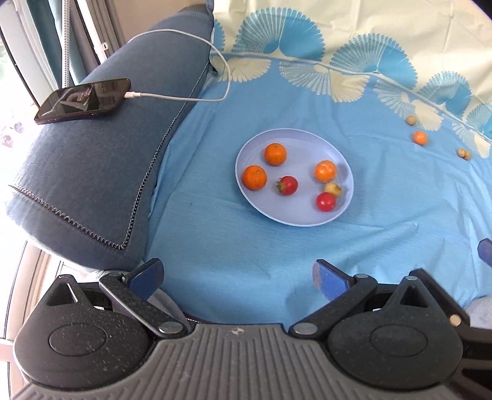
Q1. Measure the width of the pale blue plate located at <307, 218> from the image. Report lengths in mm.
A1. 195 mm

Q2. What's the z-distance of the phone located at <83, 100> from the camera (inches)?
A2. 9.5 in

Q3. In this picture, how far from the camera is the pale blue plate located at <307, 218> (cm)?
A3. 33.0 cm

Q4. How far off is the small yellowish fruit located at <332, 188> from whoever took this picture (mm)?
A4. 337 mm

